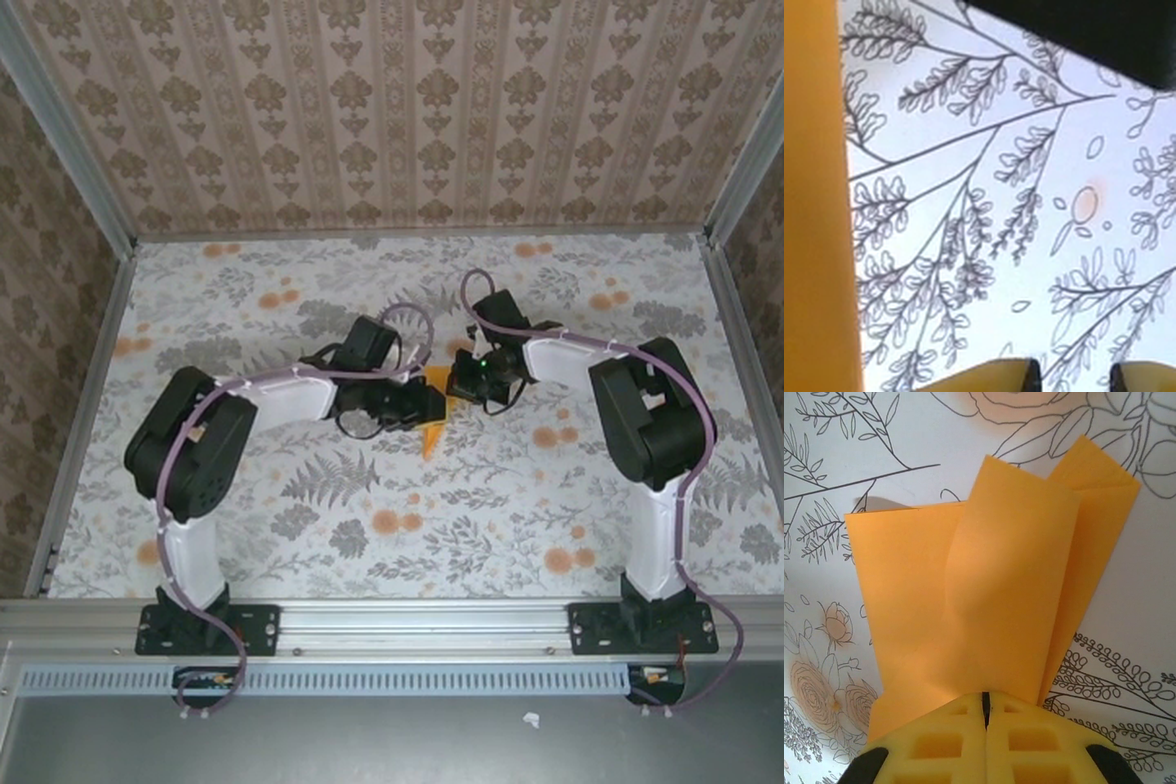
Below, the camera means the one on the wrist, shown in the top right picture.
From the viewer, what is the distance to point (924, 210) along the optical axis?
14.3 cm

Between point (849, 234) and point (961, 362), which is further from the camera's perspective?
point (961, 362)

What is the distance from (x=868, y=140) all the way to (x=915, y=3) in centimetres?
2.5

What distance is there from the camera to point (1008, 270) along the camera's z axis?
16.4 centimetres

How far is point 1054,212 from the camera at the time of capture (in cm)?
17.0

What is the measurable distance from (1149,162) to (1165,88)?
4.68 inches

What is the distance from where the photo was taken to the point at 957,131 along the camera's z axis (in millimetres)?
144

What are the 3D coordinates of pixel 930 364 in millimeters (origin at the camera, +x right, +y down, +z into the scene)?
(-9, 32, 154)

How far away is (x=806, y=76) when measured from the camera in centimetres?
11.8

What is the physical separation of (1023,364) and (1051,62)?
0.084 m

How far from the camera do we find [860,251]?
13.5 cm

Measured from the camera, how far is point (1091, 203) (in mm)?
179

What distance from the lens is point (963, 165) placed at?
0.148 metres

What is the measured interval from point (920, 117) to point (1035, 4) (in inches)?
2.48

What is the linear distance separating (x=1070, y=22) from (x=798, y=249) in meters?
0.066

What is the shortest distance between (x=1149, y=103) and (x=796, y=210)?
100 mm

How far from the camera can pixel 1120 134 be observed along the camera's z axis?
0.182 metres

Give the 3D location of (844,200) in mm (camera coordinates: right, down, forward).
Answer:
(-22, 1, 128)

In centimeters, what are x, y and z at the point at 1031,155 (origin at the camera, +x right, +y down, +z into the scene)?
(1.1, -0.9, 16.1)
